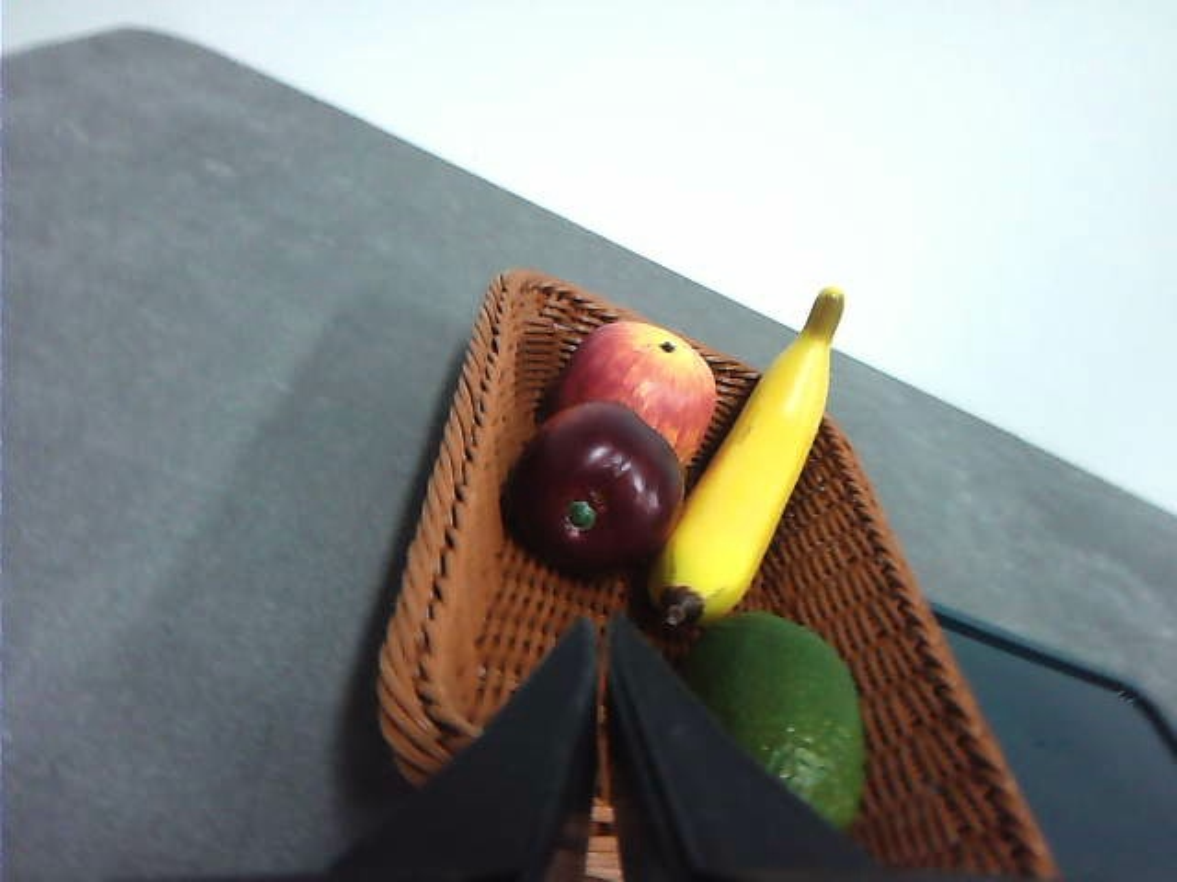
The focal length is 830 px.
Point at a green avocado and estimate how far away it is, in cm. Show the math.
Pixel: (775, 684)
Endpoints: (710, 625), (863, 769)
Size in the image = sqrt((863 - 710)^2 + (769 - 625)^2) = 210 px
Real size ≈ 6.1 cm
Depth = focal length * real size / size in the image = 830 * 6.1 / 210 = 24.1 cm
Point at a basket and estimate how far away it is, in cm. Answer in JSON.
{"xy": [480, 614], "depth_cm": 27.4}
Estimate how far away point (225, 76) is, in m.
0.593
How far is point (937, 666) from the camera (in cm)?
29.3
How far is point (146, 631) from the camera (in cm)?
23.0
